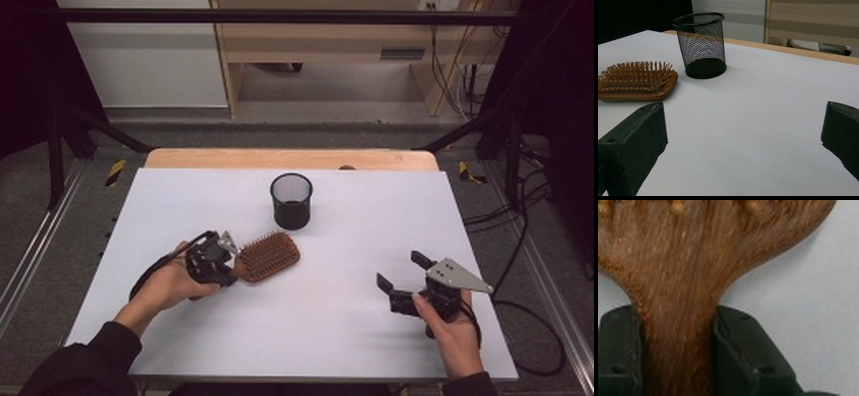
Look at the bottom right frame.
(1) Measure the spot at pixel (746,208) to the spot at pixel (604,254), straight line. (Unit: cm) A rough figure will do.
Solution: About 3 cm apart.
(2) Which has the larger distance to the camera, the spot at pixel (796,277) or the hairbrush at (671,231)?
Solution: I'd go with the spot at pixel (796,277).
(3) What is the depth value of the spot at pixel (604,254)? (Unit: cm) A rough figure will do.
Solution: I'd estimate 8 cm.
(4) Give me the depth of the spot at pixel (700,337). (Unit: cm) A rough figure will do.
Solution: Its depth is about 9 cm.
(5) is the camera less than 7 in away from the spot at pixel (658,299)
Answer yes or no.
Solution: yes
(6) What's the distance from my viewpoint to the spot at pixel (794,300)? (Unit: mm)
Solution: Maybe 118 mm.
